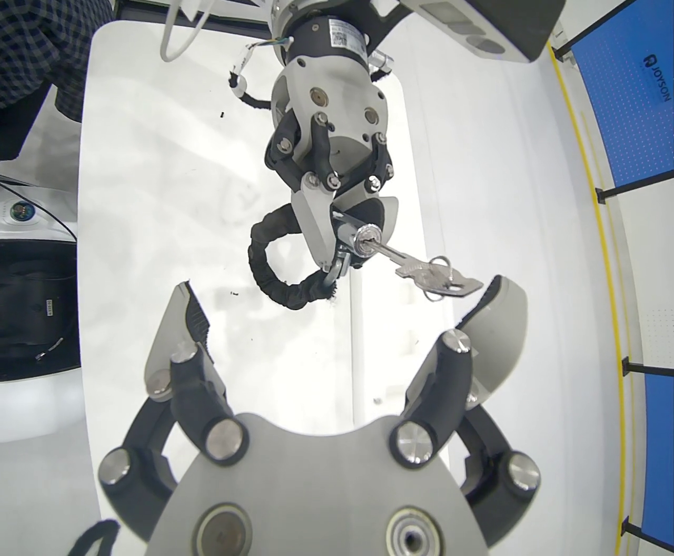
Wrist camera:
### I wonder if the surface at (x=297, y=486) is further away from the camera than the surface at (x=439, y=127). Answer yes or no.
No

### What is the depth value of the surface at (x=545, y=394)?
1.51 m

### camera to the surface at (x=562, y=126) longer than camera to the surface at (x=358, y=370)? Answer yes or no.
Yes

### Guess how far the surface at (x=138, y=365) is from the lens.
0.34 m

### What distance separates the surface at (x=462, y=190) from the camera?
1.47 m

